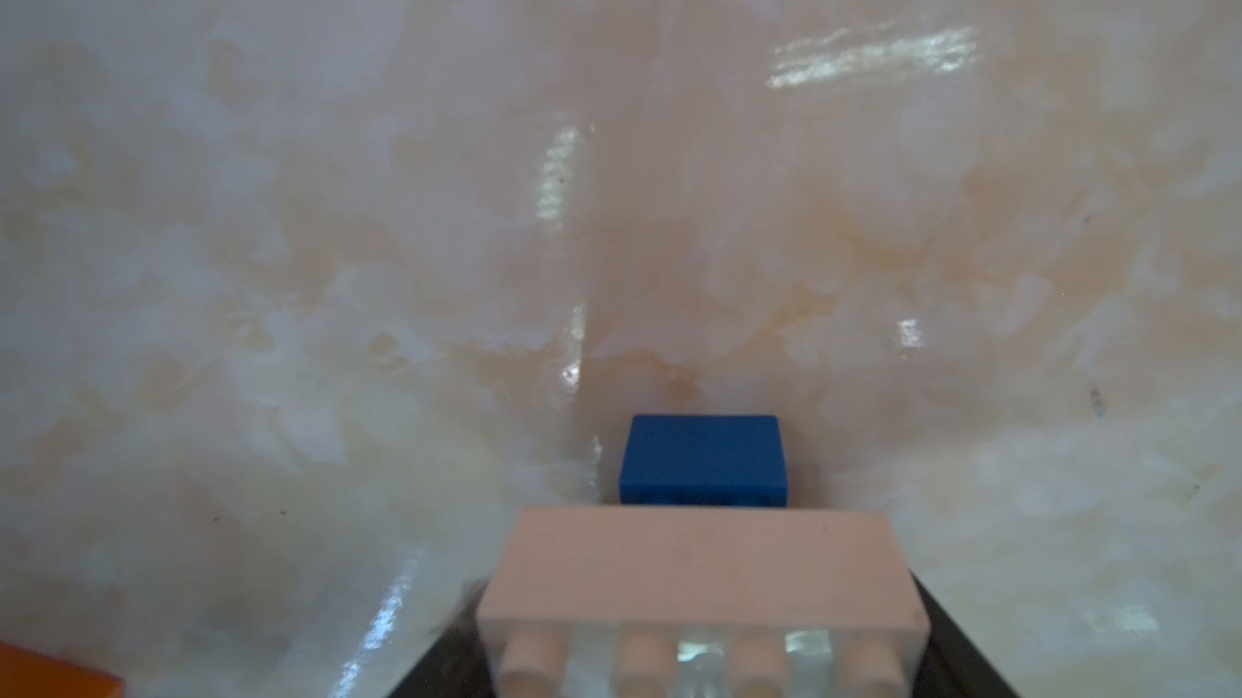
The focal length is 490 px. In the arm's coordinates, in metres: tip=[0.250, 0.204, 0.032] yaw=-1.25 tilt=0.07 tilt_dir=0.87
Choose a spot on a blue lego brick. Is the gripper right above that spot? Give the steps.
Blue lego brick: pixel (694, 458)
Going straight down, the gripper lands at: (696, 495)
Offset right in the picture: about -0.001 m
Offset up in the picture: about 0.022 m
Picture right, in the arm's axes = (cos(yaw), sin(yaw)) = (cos(-1.25), sin(-1.25)) = (0.315, -0.949)
Picture up, in the arm's axes = (-sin(yaw), cos(yaw)) = (0.949, 0.315)
Move = offset right * picture right + offset up * picture up = -0.001 * (0.315, -0.949) + 0.022 * (0.949, 0.315) = (0.021, 0.008) m
Target = tip + move = (0.250, 0.204) + (0.021, 0.008) = (0.271, 0.212) m
Length of the move = sqrt(0.021^2 + 0.008^2) = 0.022 m
Lined up (within 0.02 m)? 0.022 >= 0.02, so no
